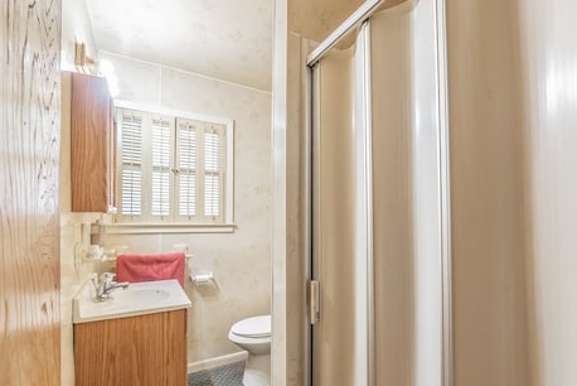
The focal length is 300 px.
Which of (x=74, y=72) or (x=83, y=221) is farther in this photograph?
(x=83, y=221)

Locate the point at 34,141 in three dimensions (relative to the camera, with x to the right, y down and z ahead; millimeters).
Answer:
(-383, -74, 458)

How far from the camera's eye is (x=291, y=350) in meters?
0.98

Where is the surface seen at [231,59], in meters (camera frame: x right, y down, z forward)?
(-0.43, -0.98, 2.34)

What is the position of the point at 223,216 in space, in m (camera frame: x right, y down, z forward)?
(-0.57, 0.22, 2.61)

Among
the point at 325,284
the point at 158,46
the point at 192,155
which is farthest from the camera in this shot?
the point at 192,155

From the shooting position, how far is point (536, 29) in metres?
0.58

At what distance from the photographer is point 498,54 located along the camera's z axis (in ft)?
2.05

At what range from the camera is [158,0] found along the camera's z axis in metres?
1.71

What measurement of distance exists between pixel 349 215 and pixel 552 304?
1.77 ft

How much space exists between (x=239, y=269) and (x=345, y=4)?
6.83 feet

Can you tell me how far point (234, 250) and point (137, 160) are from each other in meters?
1.06

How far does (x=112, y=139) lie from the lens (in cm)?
173

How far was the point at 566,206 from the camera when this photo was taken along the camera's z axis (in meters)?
0.51

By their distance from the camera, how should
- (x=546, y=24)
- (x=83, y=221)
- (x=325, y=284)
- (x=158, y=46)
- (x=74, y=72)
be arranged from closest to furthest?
(x=546, y=24), (x=325, y=284), (x=74, y=72), (x=83, y=221), (x=158, y=46)

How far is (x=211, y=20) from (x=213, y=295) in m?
2.00

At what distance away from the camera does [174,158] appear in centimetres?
245

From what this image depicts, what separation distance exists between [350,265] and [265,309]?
6.49 feet

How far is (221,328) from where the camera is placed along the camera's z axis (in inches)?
97.2

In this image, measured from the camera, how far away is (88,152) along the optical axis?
4.43 feet

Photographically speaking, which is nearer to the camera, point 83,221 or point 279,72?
point 279,72

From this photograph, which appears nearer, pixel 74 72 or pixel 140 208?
pixel 74 72

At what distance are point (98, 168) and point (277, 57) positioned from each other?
0.93 metres
